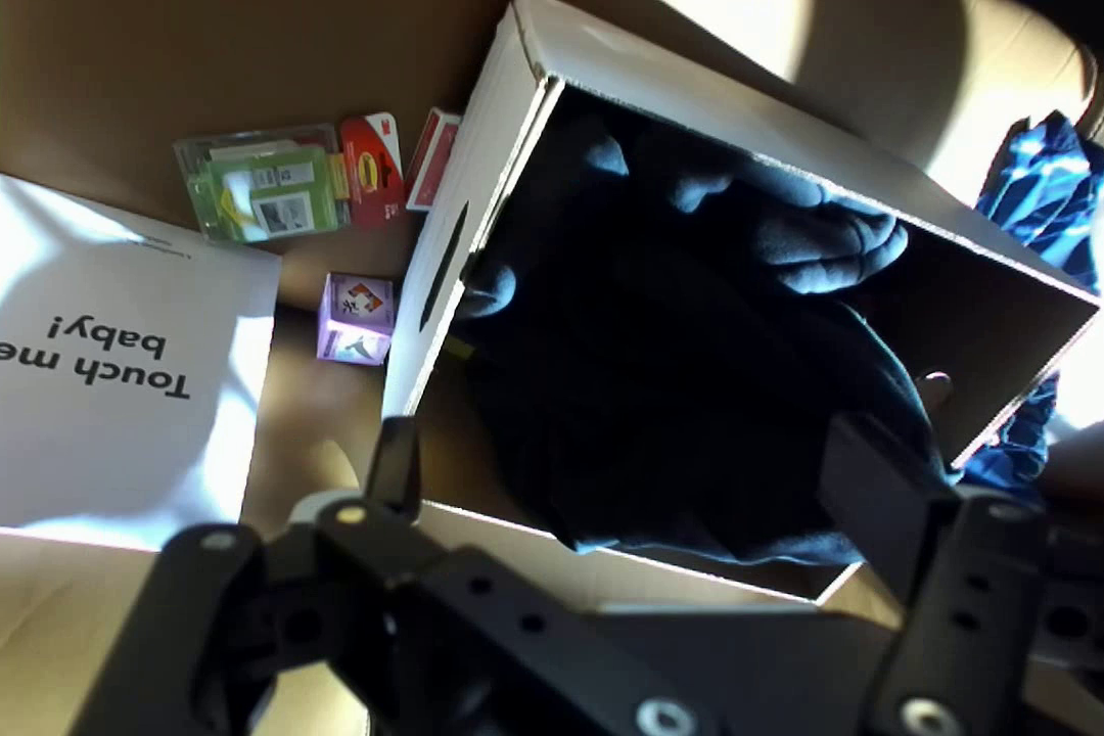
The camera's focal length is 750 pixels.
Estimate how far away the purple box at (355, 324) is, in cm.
71.5
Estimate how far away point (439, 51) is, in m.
0.611
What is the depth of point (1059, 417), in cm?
97.2
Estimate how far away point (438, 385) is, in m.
0.660
